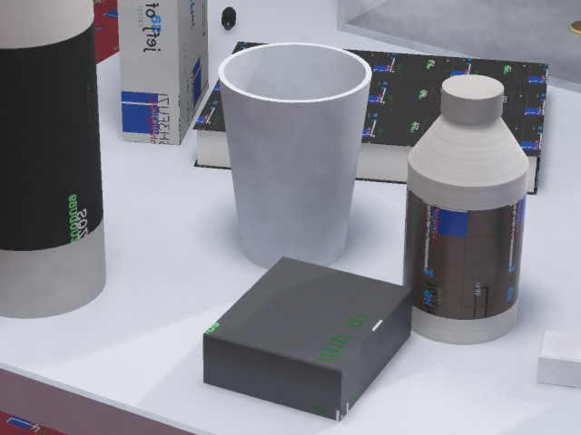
**Estimate how far from the lens the plug located at (229, 18) is.**
124.4 cm

**Estimate how far from the lens the cup located at (293, 147) is.**
88.5 cm

**Estimate how far from the lens the surface at (269, 364) is.**
81.0 cm

**Estimate how far from the lens the box located at (308, 337) is.**
81.7 cm

**Estimate how far from the lens the bottle located at (465, 217) is.**
83.3 cm

**Estimate how far from the lens the surface at (115, 196) is.**
100.9 cm

**Which of the surface at (34, 349) and the surface at (339, 43) is at the greater distance from the camera?**
the surface at (339, 43)

**Say the depth of the surface at (211, 95).**
107.5 cm

